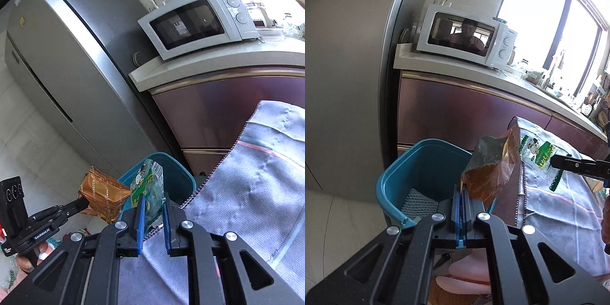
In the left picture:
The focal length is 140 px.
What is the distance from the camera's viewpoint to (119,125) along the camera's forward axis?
611mm

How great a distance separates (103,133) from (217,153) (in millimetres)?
572

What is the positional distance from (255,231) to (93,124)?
2.498 ft

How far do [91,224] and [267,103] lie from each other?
1.69 m

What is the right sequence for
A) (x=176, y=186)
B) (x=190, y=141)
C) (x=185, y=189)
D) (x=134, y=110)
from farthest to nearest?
(x=190, y=141), (x=134, y=110), (x=176, y=186), (x=185, y=189)

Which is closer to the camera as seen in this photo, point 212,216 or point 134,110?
point 212,216

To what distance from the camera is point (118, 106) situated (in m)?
0.52

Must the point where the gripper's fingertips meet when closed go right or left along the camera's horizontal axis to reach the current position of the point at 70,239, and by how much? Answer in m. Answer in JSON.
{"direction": "left", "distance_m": 0.046}

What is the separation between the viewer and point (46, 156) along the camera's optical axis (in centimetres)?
103.1

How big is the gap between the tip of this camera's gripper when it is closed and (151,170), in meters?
0.03

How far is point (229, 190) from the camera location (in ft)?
0.49

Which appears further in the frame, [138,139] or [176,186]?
[138,139]

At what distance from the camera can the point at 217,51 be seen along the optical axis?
13.70 inches

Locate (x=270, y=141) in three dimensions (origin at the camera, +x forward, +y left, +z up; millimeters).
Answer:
(152, -164, 20)

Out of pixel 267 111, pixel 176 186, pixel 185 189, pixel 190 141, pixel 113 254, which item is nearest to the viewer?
pixel 113 254

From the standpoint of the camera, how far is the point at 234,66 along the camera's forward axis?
29.7 cm

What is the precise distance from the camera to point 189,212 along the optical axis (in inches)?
6.34

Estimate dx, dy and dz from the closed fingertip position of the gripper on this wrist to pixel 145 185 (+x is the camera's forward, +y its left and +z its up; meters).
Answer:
(0.000, 0.008, 0.016)

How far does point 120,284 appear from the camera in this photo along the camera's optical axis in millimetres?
124

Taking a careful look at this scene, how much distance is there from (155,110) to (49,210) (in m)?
0.54

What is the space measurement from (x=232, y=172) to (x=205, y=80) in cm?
33.7

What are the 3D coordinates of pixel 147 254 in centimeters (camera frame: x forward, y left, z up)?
(14.1, 0.6, -12.1)

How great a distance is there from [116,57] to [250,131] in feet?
1.70

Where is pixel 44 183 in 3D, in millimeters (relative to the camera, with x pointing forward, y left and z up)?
(997, 953, -252)

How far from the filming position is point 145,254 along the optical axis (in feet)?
0.47

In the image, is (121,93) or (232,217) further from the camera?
(121,93)

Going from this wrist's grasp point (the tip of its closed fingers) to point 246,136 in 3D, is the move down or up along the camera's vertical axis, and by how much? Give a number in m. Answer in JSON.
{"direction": "up", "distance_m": 0.072}
